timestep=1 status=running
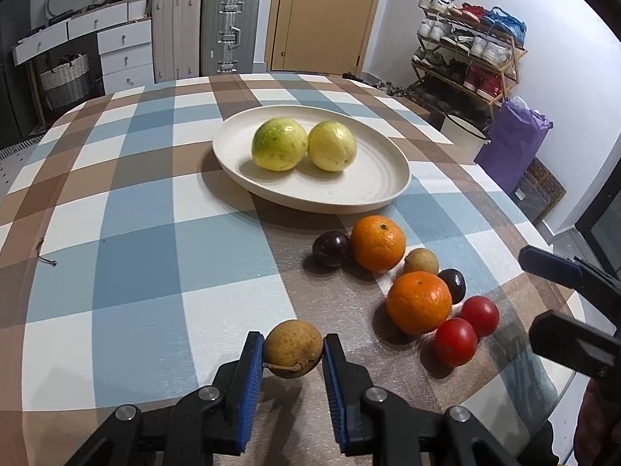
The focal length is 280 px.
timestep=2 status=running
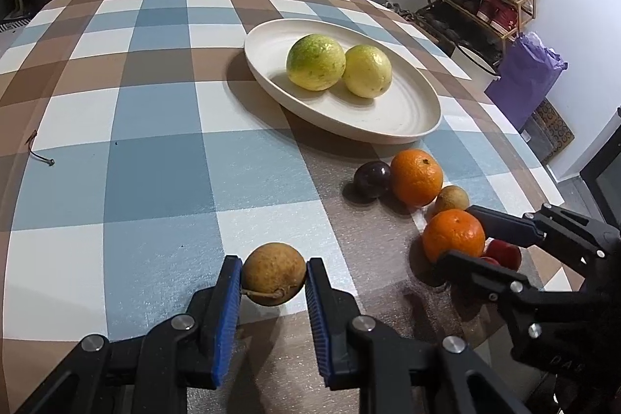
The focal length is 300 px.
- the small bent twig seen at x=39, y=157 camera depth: 15.9 centimetres.
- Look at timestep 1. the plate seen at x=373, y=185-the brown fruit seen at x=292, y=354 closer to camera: The brown fruit.
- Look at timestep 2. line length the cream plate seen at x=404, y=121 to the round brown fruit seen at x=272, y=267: 21.3 centimetres.
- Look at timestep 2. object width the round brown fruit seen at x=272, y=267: 2.5 centimetres.
